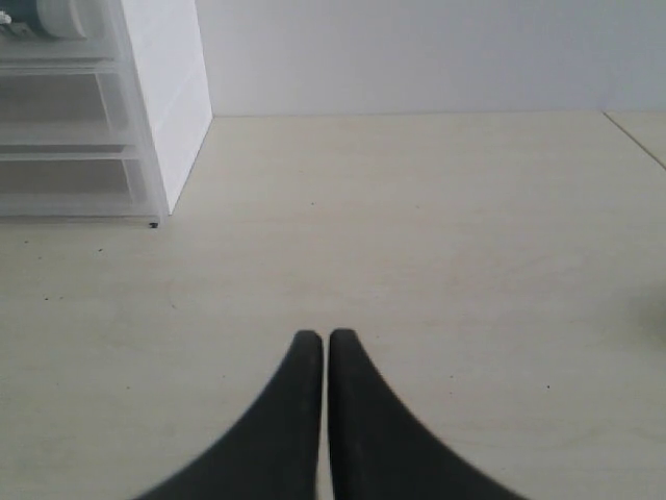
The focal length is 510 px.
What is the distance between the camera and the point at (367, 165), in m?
0.568 m
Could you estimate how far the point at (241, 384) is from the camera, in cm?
32.7 cm
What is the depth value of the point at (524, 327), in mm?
366 mm
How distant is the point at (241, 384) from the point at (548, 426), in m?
0.186 m
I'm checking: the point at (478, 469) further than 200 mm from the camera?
Yes
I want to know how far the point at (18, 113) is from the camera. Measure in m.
0.423 m
